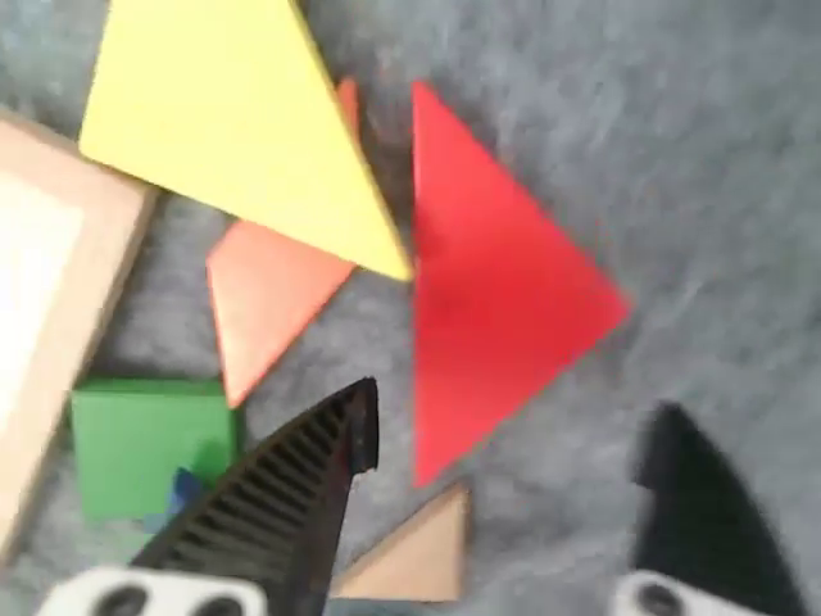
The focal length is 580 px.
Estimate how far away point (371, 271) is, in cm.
13.6
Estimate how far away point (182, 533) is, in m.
0.082
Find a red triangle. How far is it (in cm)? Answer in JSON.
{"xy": [511, 300], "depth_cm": 13.1}
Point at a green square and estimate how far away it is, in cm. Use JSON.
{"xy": [141, 430], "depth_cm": 13.6}
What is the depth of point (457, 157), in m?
0.121
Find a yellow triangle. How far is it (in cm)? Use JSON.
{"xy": [214, 108], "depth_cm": 10.9}
